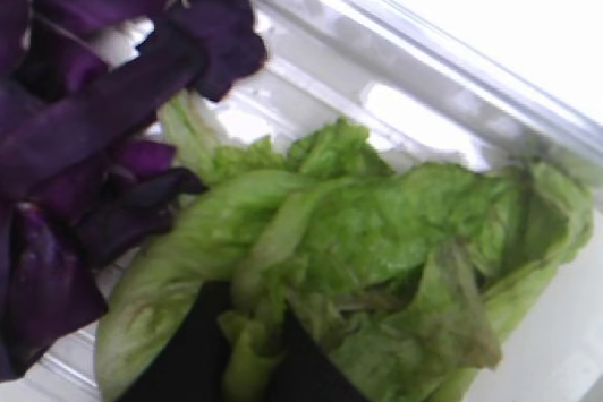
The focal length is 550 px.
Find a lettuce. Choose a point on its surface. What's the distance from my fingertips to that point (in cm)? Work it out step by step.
Where the fingertips would meet: at (242, 327), depth: about 11.9 cm
Lettuce: at (354, 249), depth: about 11.3 cm
Forward = object depth - fingertip depth = 11.3 - 11.9 = -0.6 cm
Right of the fingertips: about 2.3 cm
Down from the fingertips: about -1.8 cm
Total distance = sqrt(forward^2 + right^2 + down^2) = sqrt((-0.6)^2 + 2.3^2 + (-1.8)^2) = 3.0 cm
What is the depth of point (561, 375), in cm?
13.5
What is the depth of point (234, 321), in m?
0.096
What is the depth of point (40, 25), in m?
0.119
